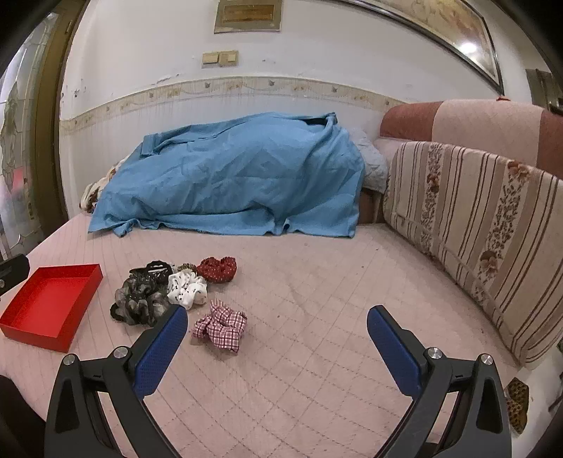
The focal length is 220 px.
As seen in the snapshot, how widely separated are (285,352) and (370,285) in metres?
0.246

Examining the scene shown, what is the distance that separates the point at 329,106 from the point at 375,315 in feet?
3.403

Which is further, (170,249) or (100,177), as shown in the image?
(100,177)

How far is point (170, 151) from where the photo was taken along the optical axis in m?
0.752

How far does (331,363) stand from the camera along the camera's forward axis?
26.0 centimetres

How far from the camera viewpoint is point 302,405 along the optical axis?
0.662 feet

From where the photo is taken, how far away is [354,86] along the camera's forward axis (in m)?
0.807

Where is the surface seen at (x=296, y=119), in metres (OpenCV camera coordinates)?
(0.079, -0.517, 0.796)

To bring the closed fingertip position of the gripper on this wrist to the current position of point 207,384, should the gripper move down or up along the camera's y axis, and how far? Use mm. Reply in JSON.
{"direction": "down", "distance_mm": 140}

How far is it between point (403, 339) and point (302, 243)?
0.522 metres

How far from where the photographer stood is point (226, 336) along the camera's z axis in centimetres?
26.3

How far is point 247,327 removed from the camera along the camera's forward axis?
0.322 metres

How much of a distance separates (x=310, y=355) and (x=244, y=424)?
0.136m

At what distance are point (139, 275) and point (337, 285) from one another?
1.311ft

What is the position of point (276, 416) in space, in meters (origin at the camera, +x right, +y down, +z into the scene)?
(-0.002, 0.196, 0.188)

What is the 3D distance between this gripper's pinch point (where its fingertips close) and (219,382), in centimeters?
18.4

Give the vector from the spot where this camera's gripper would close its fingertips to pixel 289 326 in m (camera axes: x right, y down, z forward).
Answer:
(0.017, 0.095, 0.199)

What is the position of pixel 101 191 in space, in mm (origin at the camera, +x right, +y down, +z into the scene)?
(-726, -215, 648)

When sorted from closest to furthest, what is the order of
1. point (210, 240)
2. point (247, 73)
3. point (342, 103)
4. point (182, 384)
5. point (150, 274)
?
point (182, 384), point (150, 274), point (210, 240), point (247, 73), point (342, 103)

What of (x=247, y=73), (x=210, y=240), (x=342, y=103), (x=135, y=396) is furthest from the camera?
(x=342, y=103)

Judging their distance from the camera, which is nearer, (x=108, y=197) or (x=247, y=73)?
(x=108, y=197)

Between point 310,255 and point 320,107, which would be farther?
point 320,107

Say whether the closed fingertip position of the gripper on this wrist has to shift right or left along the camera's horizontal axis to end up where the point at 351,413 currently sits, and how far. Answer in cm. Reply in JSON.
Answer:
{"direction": "right", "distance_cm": 8.7}

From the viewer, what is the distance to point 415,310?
34.6 cm

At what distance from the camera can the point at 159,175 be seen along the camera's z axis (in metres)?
0.666

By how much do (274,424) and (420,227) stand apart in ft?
2.038

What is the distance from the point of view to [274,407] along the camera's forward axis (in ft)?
0.650
